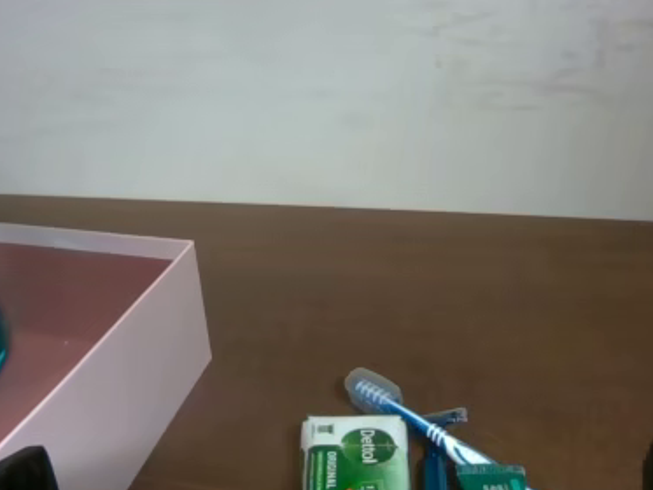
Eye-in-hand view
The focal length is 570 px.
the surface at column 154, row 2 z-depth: 57.2 cm
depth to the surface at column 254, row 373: 38.3 cm
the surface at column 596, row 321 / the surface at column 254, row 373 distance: 26.3 cm
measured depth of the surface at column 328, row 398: 36.0 cm
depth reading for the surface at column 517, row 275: 49.6 cm
